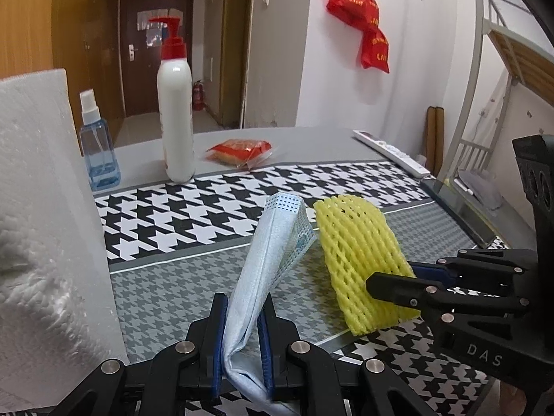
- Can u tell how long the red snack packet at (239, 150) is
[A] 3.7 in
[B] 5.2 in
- [A]
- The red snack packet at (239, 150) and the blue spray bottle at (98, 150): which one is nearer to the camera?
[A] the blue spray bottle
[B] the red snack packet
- [A]
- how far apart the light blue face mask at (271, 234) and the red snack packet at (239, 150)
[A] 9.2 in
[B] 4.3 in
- [A]
